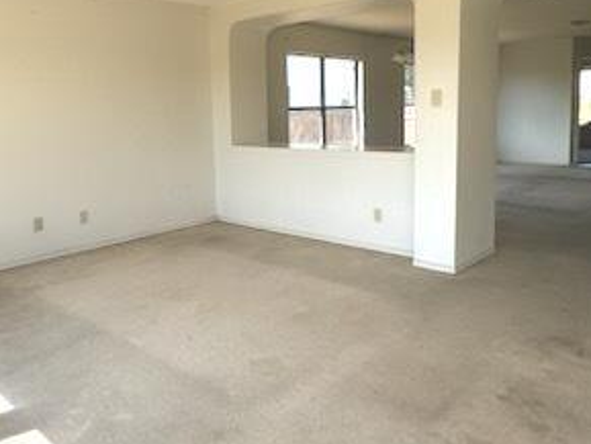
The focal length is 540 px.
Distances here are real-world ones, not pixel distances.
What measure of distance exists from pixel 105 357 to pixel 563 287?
9.87ft

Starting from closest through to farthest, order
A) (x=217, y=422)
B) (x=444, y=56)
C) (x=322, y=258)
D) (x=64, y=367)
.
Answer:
(x=217, y=422) < (x=64, y=367) < (x=444, y=56) < (x=322, y=258)

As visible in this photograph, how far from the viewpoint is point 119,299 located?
367 centimetres

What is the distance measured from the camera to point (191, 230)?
5668 mm

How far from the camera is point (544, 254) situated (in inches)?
183

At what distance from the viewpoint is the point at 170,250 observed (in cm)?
489

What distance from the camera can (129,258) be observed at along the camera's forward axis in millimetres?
4638

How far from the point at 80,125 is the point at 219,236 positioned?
1.70 m

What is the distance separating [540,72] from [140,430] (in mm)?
9661

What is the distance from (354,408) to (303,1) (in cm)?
373

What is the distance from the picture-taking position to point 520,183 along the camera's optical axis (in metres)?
8.19

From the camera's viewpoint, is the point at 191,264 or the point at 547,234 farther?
the point at 547,234

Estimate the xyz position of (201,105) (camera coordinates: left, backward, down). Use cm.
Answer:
(105, -573, -129)

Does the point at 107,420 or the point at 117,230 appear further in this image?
the point at 117,230

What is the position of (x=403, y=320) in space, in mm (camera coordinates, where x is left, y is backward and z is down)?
(-627, -3343, 560)

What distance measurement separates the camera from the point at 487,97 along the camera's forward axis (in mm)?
4260

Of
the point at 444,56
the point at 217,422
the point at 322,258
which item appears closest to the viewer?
the point at 217,422

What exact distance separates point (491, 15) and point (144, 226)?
3.69 metres

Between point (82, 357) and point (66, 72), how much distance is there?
9.04 feet

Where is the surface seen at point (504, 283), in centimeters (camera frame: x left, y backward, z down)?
(-144, -397, 40)

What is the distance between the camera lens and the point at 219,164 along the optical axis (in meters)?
5.98

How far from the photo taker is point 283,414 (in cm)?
237

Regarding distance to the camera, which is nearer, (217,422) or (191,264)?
(217,422)
